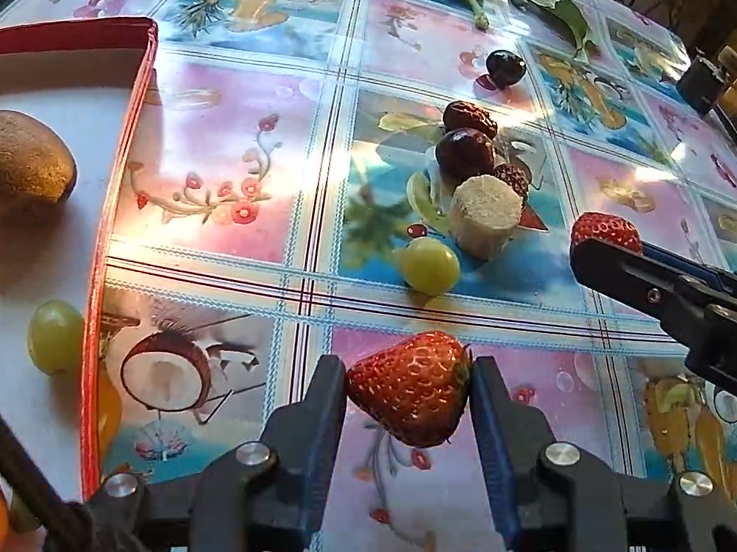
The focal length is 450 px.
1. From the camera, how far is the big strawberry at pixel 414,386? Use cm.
I'd say 10.7 cm.
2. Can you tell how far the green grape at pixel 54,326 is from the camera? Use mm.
It's roughly 109 mm from the lens.
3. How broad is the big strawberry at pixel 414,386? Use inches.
1.1 in
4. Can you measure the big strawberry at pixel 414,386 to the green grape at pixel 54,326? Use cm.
My estimate is 11.3 cm.
